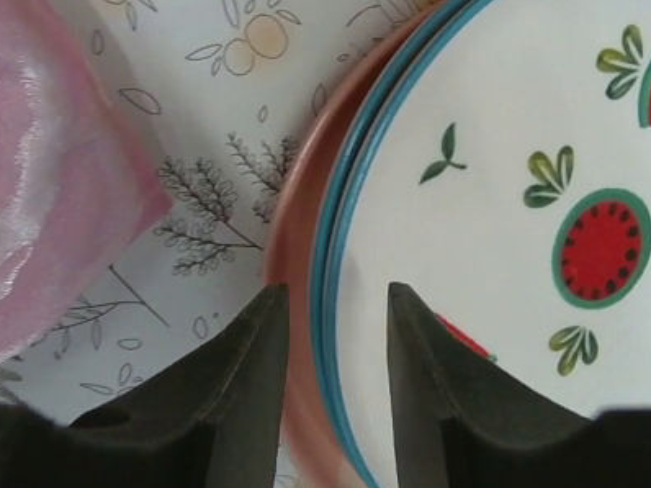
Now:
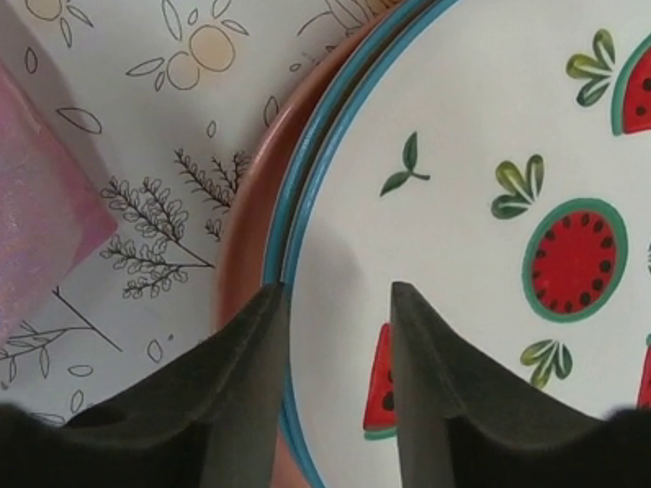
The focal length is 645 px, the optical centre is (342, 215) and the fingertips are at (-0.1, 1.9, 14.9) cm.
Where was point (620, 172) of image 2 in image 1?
[646, 164]
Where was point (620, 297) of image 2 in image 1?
[644, 285]
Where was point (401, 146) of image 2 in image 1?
[440, 136]
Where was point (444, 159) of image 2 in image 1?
[480, 149]
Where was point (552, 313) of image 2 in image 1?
[579, 300]
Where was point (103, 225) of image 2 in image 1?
[159, 202]
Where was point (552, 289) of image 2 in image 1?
[579, 276]
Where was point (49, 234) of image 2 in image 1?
[115, 207]
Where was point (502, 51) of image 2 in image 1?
[543, 46]
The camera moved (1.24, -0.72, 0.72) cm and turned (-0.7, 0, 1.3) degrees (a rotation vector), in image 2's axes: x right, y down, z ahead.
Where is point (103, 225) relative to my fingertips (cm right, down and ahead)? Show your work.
Same point in image 1: (159, 202)
Lens distortion: small
Corrected for the turn = (159, 202) rotated by (0.7, 0, -1.3) degrees = (159, 198)
Parallax in x = 159 - 103 = 56 px
Pixels from centre = 159 - 342 = -183 px
Depth = (focal length * move right - pixels from centre * move ahead) / parallax = (645 * 1.24 - (-183) * 0.72) / 56 = (799.8 - (-131.76)) / 56 = 931.56 / 56 = 16.6 cm
Right of the camera = (x - centre x) * depth / focal length = (103 - 342) * 16.6 / 645 = -6.2 cm
Down from the camera = (y - centre y) * depth / focal length = (225 - 215) * 16.6 / 645 = 0.3 cm
Offset = (right, down, depth) - fingertips = (-6.2, 0.3, 16.6) - (-0.1, 1.9, 14.9) = (-6.1, -1.6, 1.7) cm
Between the fingers? no
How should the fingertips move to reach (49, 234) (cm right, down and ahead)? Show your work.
Same point in image 1: (115, 207)
Lens distortion: small
Corrected for the turn = (115, 207) rotated by (0.7, 0, -1.3) degrees = (115, 204)
Parallax in x = 115 - 49 = 66 px
Pixels from centre = 115 - 342 = -227 px
Depth = (focal length * move right - pixels from centre * move ahead) / parallax = (645 * 1.24 - (-227) * 0.72) / 66 = (799.8 - (-163.44)) / 66 = 963.24 / 66 = 14.6 cm
Right of the camera = (x - centre x) * depth / focal length = (49 - 342) * 14.6 / 645 = -6.6 cm
Down from the camera = (y - centre y) * depth / focal length = (234 - 215) * 14.6 / 645 = 0.4 cm
Offset = (right, down, depth) - fingertips = (-6.6, 0.4, 14.6) - (-0.1, 1.9, 14.9) = (-6.5, -1.5, -0.3) cm
Between the fingers? no
